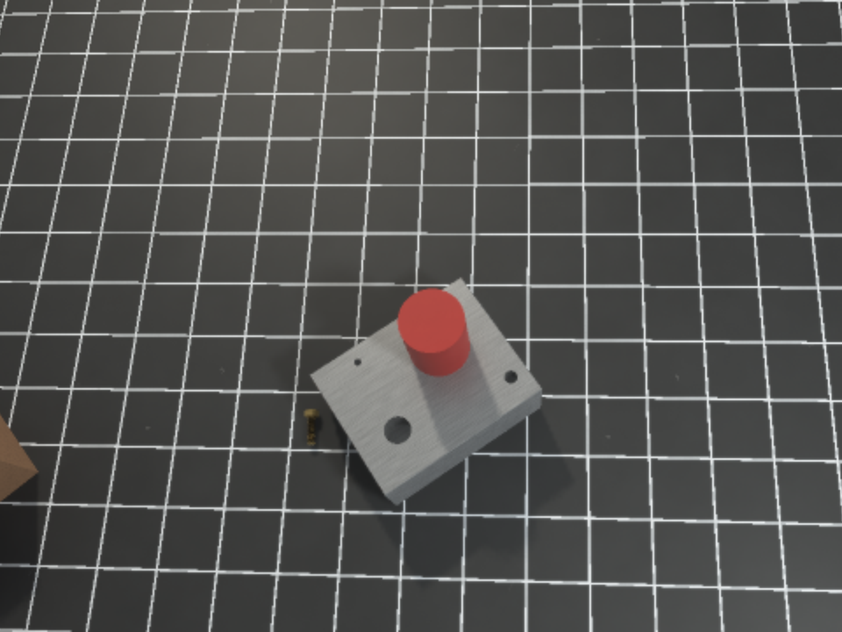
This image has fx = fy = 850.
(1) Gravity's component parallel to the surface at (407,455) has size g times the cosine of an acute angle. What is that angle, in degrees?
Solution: ~90°
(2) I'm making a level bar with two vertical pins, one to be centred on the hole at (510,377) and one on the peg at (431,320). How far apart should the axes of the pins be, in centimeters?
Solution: ~4.8 cm
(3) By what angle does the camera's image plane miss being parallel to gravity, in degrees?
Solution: ~70°
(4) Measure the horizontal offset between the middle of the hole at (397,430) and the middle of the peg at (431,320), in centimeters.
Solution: ~5.7 cm
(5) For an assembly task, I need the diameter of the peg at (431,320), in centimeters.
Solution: ~3.8 cm
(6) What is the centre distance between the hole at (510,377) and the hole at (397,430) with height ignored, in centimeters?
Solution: ~7.5 cm
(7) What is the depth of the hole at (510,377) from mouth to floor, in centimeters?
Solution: ~1.2 cm
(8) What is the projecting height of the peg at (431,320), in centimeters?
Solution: ~5.0 cm
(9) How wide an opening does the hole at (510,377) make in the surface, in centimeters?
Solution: ~0.8 cm
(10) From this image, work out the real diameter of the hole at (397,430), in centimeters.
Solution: ~1.7 cm
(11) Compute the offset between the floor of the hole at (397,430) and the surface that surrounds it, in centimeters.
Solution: ~2.0 cm
